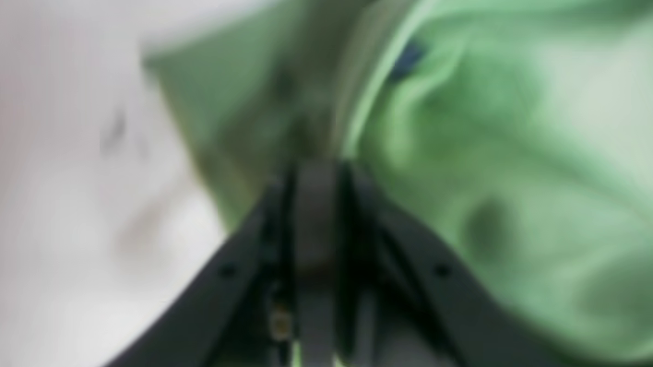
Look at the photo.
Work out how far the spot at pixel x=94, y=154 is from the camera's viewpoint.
18.8 cm
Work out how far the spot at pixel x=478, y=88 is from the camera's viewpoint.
20.0 cm
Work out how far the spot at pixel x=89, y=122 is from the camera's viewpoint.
19.0 cm
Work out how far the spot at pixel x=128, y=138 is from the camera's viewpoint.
19.1 cm
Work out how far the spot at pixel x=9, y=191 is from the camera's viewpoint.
18.1 cm
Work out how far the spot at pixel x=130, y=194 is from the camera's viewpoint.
18.7 cm
